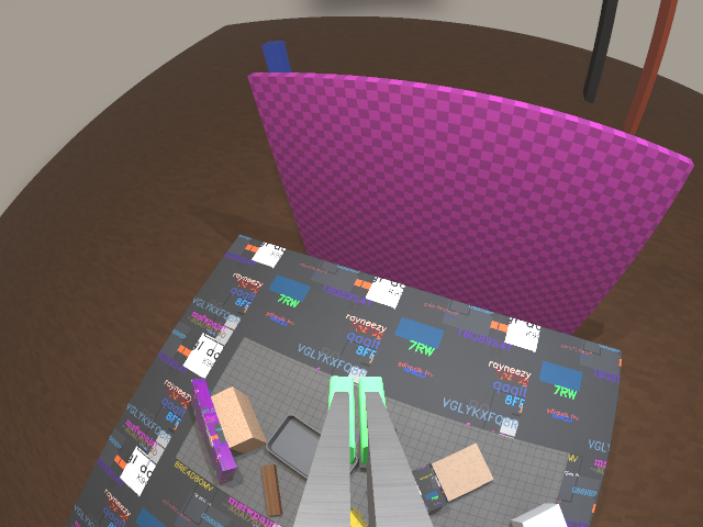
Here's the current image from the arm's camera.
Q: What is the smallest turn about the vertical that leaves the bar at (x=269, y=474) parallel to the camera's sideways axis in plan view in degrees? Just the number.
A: 80
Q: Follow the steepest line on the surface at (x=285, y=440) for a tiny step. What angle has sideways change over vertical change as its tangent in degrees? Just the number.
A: 89
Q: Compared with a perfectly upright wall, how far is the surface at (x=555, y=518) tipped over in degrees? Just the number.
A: 90
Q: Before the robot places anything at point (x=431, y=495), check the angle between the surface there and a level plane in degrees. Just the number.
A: 16
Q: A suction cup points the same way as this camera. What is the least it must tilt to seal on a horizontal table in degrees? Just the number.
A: 36
